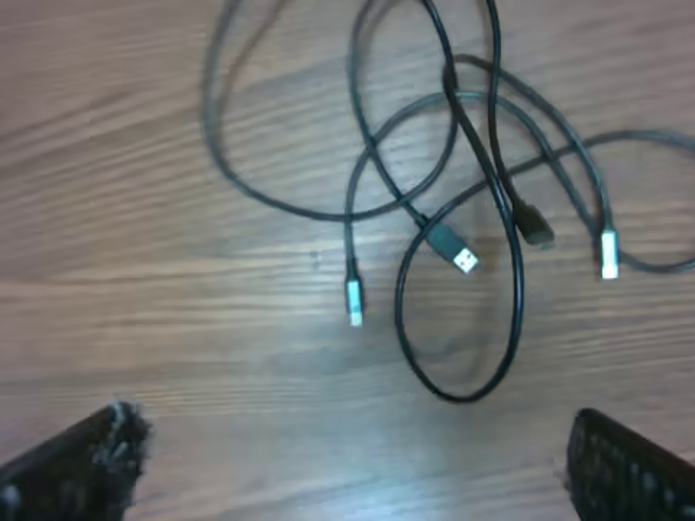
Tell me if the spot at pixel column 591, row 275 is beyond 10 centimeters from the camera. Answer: Yes.
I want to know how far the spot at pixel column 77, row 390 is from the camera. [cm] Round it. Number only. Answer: 34
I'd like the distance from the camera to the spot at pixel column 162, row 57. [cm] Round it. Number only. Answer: 32
